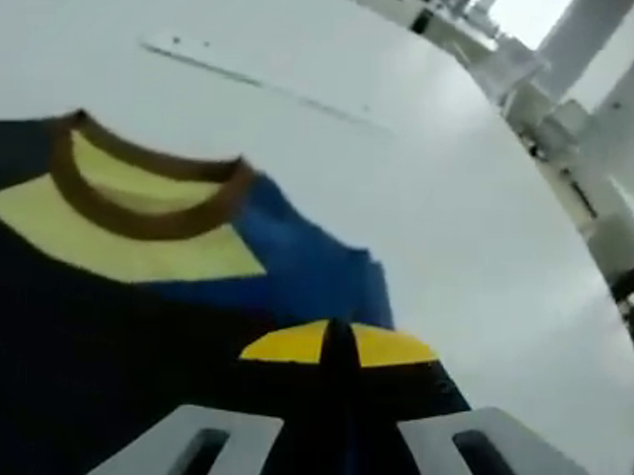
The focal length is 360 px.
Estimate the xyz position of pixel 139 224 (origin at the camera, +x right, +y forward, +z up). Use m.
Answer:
(-0.098, 0.180, 0.004)

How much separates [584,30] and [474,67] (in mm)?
2555

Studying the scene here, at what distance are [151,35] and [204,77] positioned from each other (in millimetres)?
85

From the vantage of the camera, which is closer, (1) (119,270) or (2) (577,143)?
(1) (119,270)

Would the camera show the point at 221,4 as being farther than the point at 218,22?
Yes

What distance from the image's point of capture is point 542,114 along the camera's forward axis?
2754 millimetres

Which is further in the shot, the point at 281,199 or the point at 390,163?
the point at 390,163

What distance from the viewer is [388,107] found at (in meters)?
0.438

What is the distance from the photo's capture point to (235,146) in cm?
25.9

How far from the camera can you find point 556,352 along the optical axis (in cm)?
29.5

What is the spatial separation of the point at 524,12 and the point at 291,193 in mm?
6757

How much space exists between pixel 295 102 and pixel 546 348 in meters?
0.358

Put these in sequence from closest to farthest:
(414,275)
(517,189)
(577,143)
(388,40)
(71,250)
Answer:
1. (71,250)
2. (414,275)
3. (517,189)
4. (388,40)
5. (577,143)

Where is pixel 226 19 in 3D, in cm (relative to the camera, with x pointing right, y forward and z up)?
(-12.2, 38.3, 27.5)

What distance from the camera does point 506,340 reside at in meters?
0.272

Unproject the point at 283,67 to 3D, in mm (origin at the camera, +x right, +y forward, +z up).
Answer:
(-40, 368, 190)

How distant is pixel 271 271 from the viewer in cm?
20.6

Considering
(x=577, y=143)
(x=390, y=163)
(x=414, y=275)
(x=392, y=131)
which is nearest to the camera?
(x=414, y=275)

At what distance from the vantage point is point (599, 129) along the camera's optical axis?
3.502 m

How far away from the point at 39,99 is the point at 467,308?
0.372 meters

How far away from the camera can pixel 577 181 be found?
12.648 feet

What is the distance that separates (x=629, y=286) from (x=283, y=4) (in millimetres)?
947

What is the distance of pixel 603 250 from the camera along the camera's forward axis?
159.9cm
